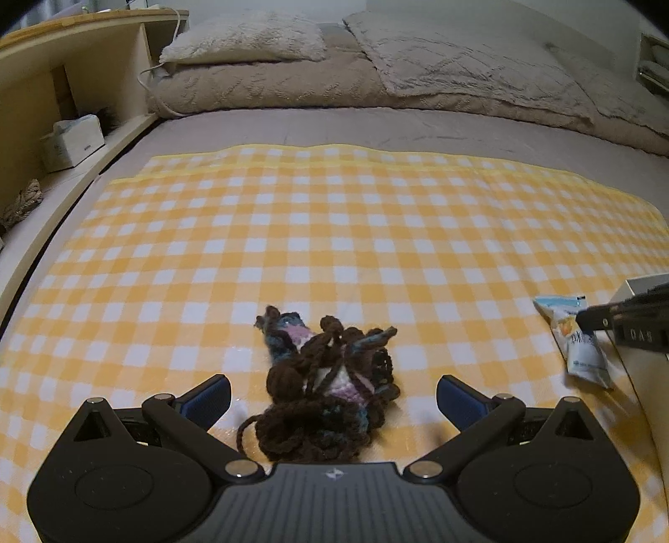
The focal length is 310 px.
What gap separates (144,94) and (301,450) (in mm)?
793

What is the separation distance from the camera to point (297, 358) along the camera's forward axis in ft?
0.447

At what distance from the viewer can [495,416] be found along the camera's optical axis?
7.9 cm

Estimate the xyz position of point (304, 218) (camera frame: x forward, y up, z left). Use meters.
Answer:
(0.301, 0.086, 0.030)

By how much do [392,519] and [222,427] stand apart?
14.5 cm

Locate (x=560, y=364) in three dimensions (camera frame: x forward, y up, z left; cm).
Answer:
(19.7, -4.8, -17.9)

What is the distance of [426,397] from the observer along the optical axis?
18.8 cm

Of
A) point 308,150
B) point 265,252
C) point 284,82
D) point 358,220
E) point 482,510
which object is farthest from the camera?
point 284,82

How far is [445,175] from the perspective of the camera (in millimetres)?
367

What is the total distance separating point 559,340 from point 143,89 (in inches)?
34.29

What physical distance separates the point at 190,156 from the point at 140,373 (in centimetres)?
35.1

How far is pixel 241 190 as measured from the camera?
331 millimetres

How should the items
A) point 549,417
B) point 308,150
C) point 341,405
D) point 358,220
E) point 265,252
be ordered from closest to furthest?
1. point 549,417
2. point 341,405
3. point 265,252
4. point 358,220
5. point 308,150

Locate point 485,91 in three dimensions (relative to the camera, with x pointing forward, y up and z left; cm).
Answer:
(55.9, 52.0, -36.7)

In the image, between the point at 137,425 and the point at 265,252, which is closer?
the point at 137,425

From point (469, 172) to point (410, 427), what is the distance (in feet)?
1.177

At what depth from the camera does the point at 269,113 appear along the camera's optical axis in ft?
1.769

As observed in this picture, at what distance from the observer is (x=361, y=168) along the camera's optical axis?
37.1cm

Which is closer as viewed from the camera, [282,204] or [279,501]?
[279,501]

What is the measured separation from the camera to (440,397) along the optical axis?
13.1 centimetres

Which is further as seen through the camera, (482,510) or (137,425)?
(137,425)

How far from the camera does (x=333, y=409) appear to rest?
0.134 meters

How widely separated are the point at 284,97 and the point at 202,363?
58.8 centimetres
